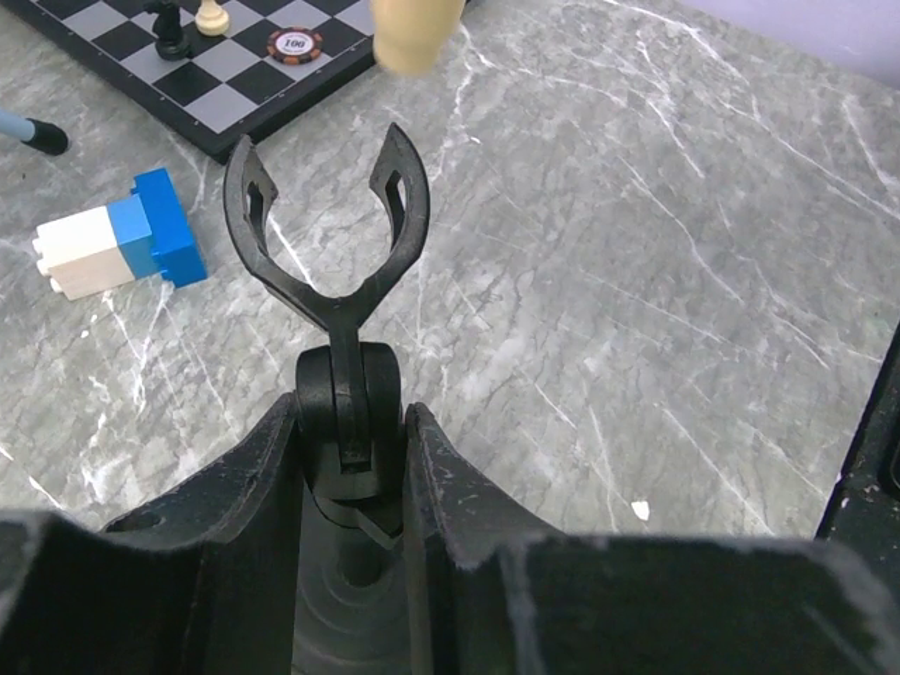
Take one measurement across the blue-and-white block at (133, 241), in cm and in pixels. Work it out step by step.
True size ≈ 8.0 cm
Opposite edges: (44, 275), (187, 221)
Apparent size = √((187 - 44)² + (275 - 221)²) = 153 px
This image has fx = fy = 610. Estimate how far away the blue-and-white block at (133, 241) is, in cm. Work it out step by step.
Depth = focal length · true size / apparent size = 610 · 8.0 / 153 = 31.9 cm
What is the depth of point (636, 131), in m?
0.431
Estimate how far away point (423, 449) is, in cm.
10.9
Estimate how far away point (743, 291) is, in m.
0.362
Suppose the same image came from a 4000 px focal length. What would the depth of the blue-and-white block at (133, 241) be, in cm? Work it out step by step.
Depth = focal length · true size / apparent size = 4000 · 8.0 / 153 = 209.2 cm
